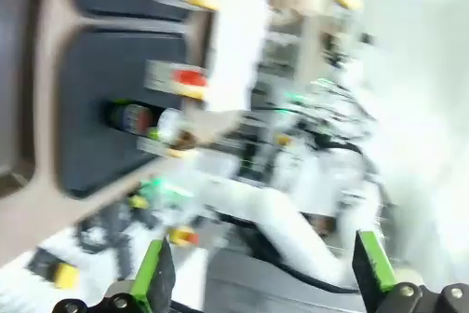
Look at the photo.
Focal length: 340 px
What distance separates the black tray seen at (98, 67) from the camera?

45.6 centimetres.

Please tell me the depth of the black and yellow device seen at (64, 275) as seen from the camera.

60.6 centimetres.

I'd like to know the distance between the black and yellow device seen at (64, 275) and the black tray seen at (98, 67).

47.1 centimetres.

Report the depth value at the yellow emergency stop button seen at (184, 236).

115.1 centimetres.

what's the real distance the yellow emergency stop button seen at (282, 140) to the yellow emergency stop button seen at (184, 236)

166.2 centimetres.

